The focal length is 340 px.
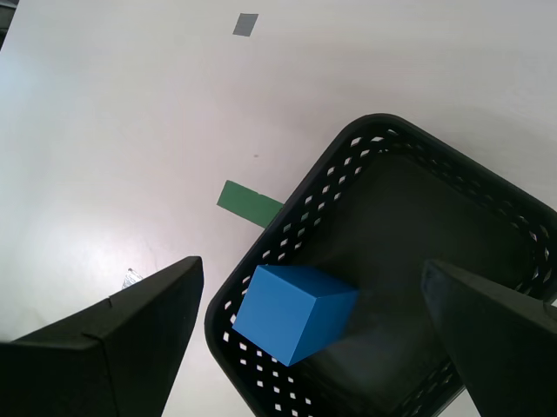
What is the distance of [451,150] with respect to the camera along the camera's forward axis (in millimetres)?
182

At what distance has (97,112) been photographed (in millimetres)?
424

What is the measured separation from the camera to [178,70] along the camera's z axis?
1.190 ft

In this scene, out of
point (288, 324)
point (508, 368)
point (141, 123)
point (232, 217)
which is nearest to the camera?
point (508, 368)

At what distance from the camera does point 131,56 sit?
1.322 feet

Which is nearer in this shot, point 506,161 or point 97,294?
point 506,161

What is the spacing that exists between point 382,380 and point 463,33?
25.4cm

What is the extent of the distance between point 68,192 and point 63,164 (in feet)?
0.139

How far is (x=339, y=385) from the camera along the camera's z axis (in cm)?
25.6

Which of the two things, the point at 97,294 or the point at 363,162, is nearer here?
the point at 363,162

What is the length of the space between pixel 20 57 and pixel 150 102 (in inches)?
13.33

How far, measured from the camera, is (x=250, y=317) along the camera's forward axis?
20.8 centimetres

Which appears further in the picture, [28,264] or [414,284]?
[28,264]

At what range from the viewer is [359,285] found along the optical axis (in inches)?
10.06

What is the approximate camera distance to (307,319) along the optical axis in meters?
0.190

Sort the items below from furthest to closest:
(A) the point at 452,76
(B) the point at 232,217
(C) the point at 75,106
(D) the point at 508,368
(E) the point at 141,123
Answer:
(C) the point at 75,106 > (E) the point at 141,123 > (B) the point at 232,217 > (A) the point at 452,76 > (D) the point at 508,368

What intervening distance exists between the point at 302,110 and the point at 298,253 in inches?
4.78

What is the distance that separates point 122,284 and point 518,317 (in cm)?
38.9

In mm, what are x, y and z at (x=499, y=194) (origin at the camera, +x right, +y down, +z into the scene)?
(118, -9, 185)

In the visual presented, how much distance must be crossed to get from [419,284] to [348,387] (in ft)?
0.316

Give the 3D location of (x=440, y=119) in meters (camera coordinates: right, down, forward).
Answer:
(0.110, -0.065, 0.237)

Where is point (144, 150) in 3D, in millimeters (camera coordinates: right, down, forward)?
(-159, -68, 379)

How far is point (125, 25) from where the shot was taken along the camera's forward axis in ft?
1.354
